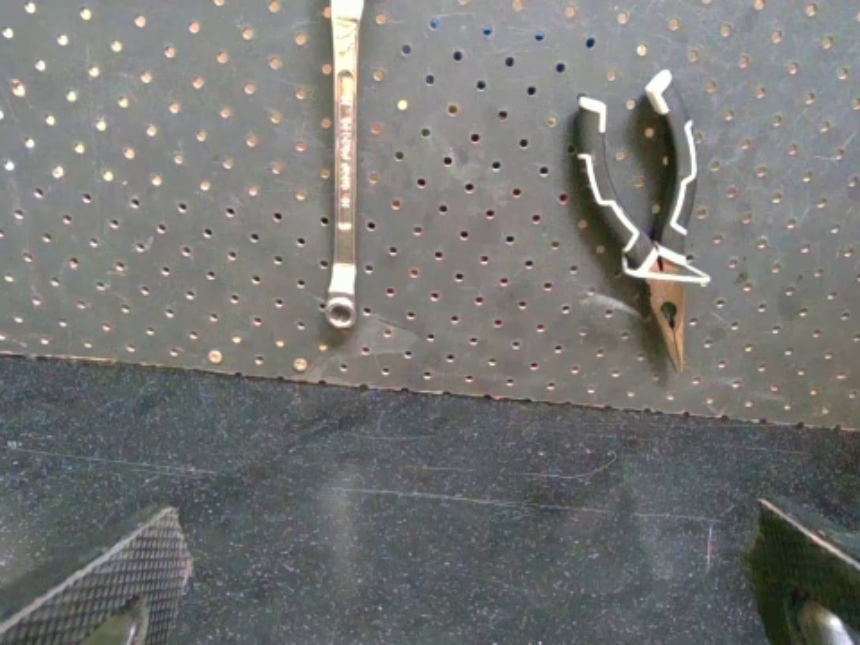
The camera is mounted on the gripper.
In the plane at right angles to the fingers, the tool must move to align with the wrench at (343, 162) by 0.070 m to the left and 0.016 m up.
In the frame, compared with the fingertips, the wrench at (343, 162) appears higher.
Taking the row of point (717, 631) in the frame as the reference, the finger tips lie above it.
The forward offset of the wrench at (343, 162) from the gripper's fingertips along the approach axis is 0.228 m.
